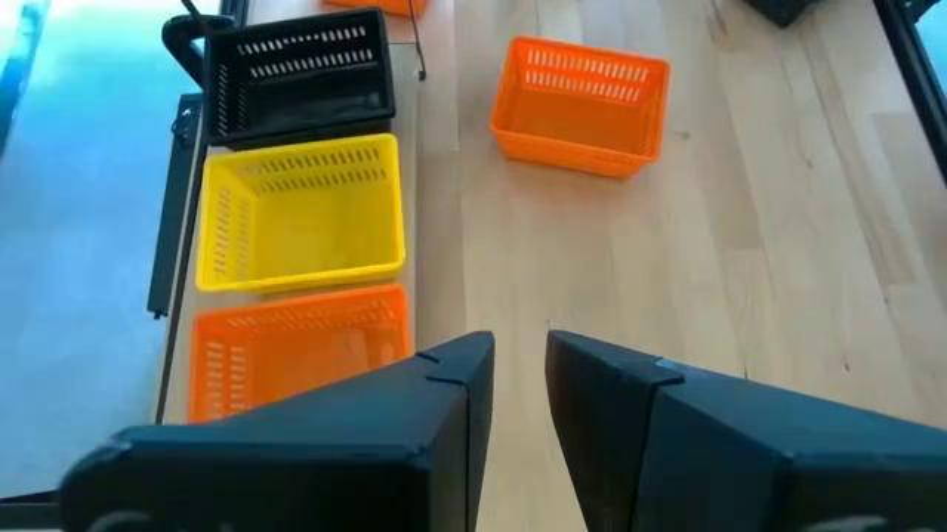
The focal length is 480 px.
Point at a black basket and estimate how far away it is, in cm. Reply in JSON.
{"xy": [298, 83], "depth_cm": 47.5}
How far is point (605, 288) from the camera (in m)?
0.441
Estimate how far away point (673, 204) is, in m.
0.467
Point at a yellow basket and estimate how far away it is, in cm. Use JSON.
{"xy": [301, 200], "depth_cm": 43.0}
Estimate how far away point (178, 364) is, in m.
0.385
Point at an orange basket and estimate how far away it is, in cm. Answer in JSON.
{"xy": [577, 118], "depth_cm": 50.2}
